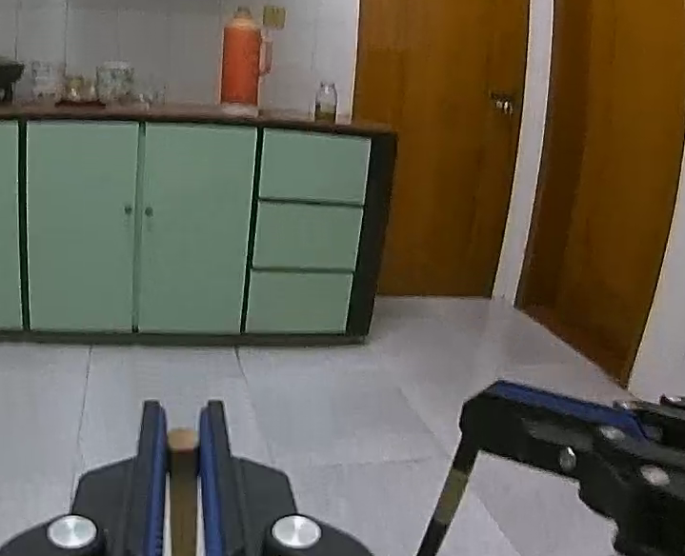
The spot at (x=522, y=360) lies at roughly 231.3 centimetres from the camera.
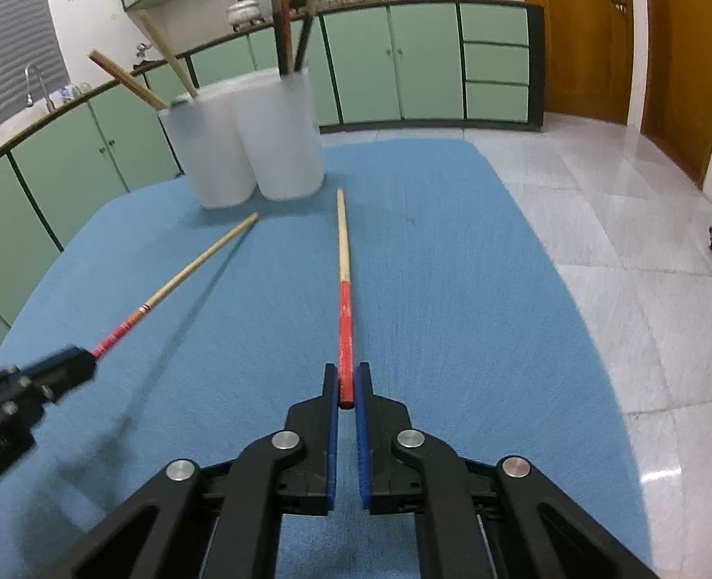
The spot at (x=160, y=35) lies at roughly 17.7 centimetres from the camera.
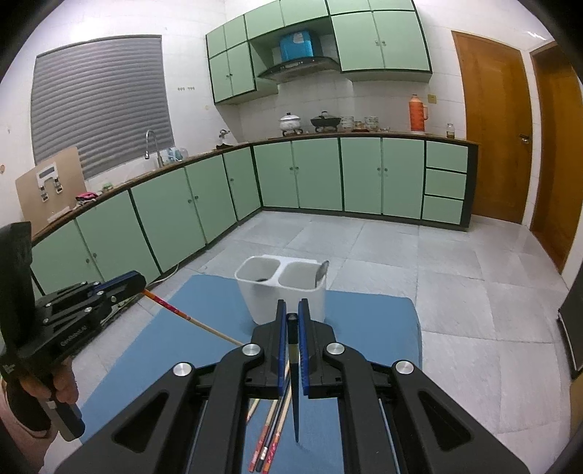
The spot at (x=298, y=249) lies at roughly 167.6 centimetres from the camera.
